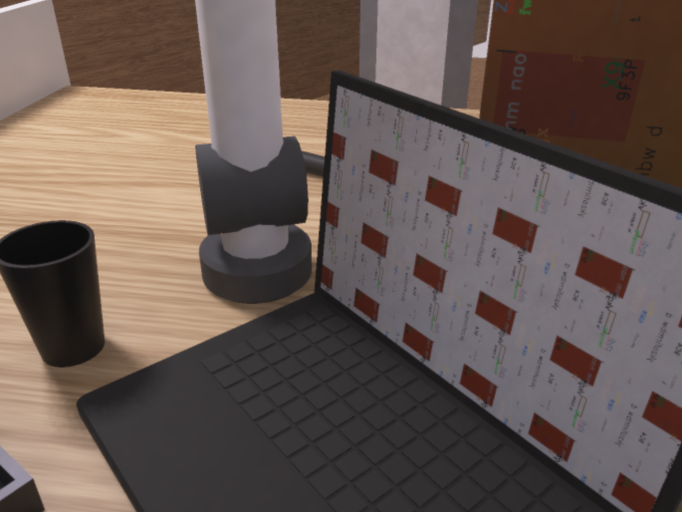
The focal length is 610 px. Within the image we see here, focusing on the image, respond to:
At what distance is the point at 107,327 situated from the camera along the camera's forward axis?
506 mm

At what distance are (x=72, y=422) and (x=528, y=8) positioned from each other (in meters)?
0.395

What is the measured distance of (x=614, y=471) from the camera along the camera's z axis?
0.333 meters

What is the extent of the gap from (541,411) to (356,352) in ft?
0.477

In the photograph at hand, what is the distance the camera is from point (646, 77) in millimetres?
365

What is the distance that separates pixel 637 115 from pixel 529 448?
0.718 ft

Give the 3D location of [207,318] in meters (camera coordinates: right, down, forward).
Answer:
(-0.111, 0.052, 0.516)

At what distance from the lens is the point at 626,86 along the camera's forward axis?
371 millimetres

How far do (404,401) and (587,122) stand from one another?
8.63 inches

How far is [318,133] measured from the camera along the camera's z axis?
887 millimetres

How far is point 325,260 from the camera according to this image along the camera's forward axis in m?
0.504

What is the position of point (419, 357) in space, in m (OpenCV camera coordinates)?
(0.056, 0.072, 0.439)

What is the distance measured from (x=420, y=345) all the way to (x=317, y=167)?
0.363 m

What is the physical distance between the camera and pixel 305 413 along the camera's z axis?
40.7cm

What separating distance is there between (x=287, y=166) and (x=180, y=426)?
21.3 centimetres

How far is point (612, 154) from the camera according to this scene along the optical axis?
39.4 cm

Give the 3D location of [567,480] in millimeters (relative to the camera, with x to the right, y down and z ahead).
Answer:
(133, 133, 361)

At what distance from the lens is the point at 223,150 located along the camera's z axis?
48.5cm
